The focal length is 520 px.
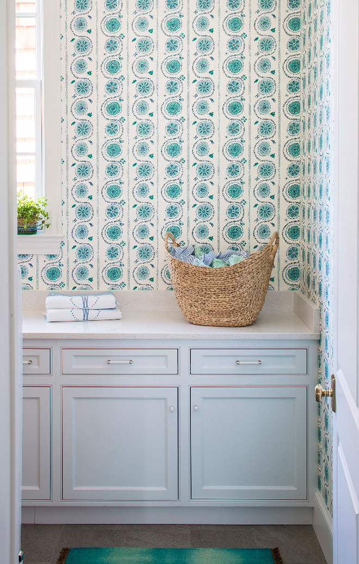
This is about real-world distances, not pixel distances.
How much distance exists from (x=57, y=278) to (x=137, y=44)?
1283 millimetres

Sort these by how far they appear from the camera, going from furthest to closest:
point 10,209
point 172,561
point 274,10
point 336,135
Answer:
point 274,10 → point 172,561 → point 336,135 → point 10,209

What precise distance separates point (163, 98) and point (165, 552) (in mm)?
2126

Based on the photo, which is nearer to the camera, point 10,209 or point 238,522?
point 10,209

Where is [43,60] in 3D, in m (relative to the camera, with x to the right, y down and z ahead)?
(-0.70, -1.14, 2.70)

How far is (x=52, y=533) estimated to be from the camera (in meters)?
2.28

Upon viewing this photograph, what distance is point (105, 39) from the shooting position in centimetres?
270

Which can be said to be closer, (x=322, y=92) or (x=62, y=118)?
(x=322, y=92)

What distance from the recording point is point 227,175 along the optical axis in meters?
2.73

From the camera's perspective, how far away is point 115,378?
2.29 m

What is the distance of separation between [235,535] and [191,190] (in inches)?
65.1

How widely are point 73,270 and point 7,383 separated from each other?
73.7 inches

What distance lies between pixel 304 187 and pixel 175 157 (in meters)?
0.68

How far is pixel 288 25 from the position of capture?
2668 mm

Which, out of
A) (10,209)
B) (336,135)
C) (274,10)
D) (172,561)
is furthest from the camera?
(274,10)

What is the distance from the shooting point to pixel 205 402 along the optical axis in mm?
2289

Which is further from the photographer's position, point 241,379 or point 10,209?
point 241,379

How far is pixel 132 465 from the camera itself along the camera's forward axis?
230 cm

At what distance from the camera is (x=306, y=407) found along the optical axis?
7.48ft

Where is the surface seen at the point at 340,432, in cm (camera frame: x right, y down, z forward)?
(37, 34, 120)

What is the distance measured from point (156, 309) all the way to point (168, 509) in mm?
977

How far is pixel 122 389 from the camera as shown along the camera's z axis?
90.1 inches

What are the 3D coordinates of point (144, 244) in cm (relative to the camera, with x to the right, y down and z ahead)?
(-18, -20, 277)
